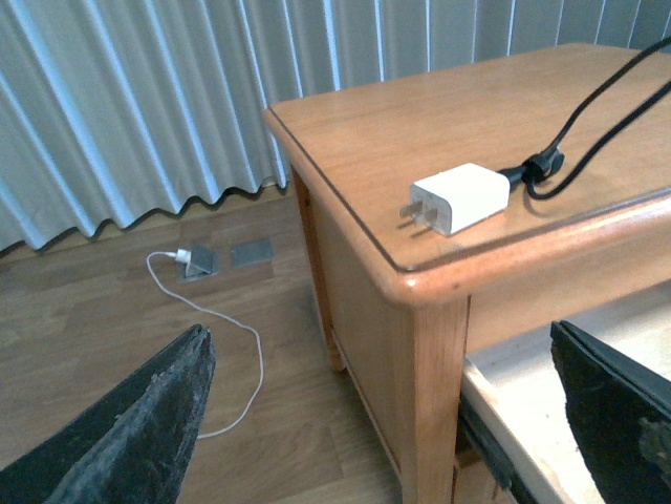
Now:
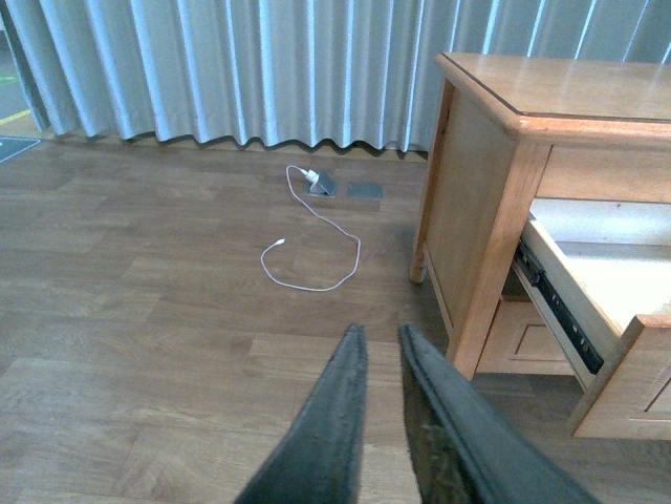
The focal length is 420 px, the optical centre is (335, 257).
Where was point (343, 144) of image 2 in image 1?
[212, 199]
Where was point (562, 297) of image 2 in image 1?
out of view
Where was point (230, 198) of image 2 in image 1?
[86, 319]
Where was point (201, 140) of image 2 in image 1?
[36, 245]
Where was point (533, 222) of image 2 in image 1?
[472, 376]
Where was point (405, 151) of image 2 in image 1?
[284, 185]
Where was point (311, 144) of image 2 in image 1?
[175, 210]
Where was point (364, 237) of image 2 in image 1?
[263, 323]
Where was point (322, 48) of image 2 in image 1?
[148, 103]
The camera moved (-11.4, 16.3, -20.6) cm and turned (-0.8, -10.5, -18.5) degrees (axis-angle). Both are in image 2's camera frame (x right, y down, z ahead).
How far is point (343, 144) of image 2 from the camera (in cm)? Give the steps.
In image 1: (212, 199)
Lens distortion: small
Corrected for the turn = (212, 199) rotated by (0.8, 10.5, 18.5) degrees = (315, 172)
Parallax in x = 315 − 343 = -28 px
Pixels from centre = 315 − 335 = -20 px
Depth = (focal length × move right − pixels from centre × move ahead) ÷ parallax = (420 × (-11.4) − (-20) × (-20.6)) ÷ (-28) = (-4788 − 412) ÷ (-28) = -5200 ÷ (-28) = 185.7 cm
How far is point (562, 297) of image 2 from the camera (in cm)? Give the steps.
In image 1: out of view, so can't triangulate
Depth by eye ≈ 41.5 cm
